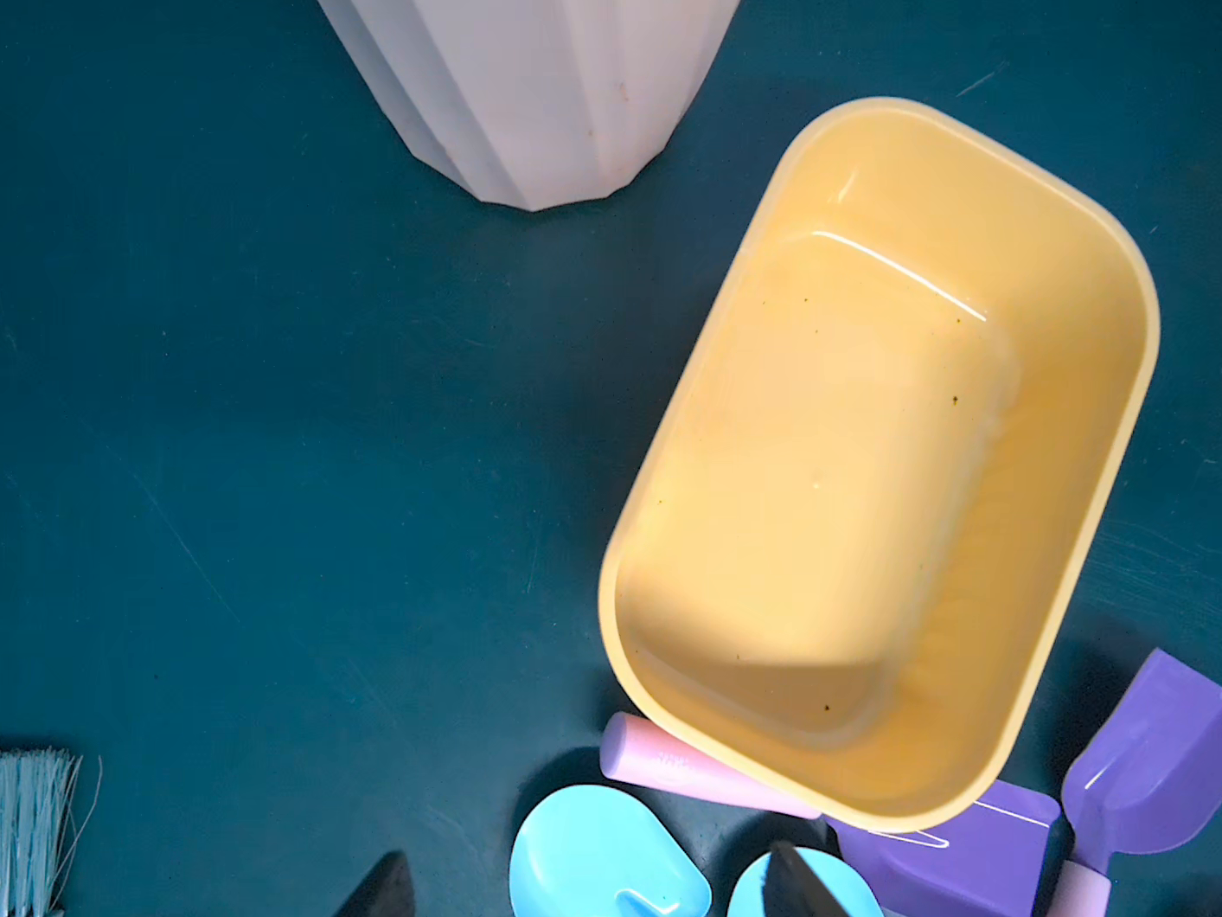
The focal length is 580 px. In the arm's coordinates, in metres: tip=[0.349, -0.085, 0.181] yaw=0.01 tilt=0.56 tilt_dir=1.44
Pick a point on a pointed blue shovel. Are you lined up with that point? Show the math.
Pointed blue shovel: at (612, 893)
Spot straight below the gripper: (558, 662)
Error right in the image ≈ 0.023 m
Error up in the image ≈ -0.090 m
Image right, in the arm's axes = (cos(yaw), sin(yaw)) = (cos(0.01), sin(0.01)) = (1.000, 0.010)
Image up, in the arm's axes = (-sin(yaw), cos(yaw)) = (-0.010, 1.000)
Move = error right × image right + error up × image up = 0.023 × (1.000, 0.010) + (-0.090) × (-0.010, 1.000) = (0.024, -0.090) m
Goal = tip + move = (0.349, -0.085) + (0.024, -0.090) = (0.373, -0.175) m
Distance to move = √(0.024² + (-0.090)²) = 0.093 m
Lined up (within 0.02 m)? 0.093 ≥ 0.02, so no
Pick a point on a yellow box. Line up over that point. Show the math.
Yellow box: at (860, 515)
Spot straight below the gripper: (558, 662)
Error right in the image ≈ 0.143 m
Error up in the image ≈ 0.062 m
Image right, in the arm's axes = (cos(yaw), sin(yaw)) = (cos(0.01), sin(0.01)) = (1.000, 0.010)
Image up, in the arm's axes = (-sin(yaw), cos(yaw)) = (-0.010, 1.000)
Move = error right × image right + error up × image up = 0.143 × (1.000, 0.010) + 0.062 × (-0.010, 1.000) = (0.142, 0.063) m
Goal = tip + move = (0.349, -0.085) + (0.142, 0.063) = (0.491, -0.022) m
Distance to move = √(0.142² + 0.063²) = 0.155 m
Lined up already (within 0.02 m)? 0.155 ≥ 0.02, so no
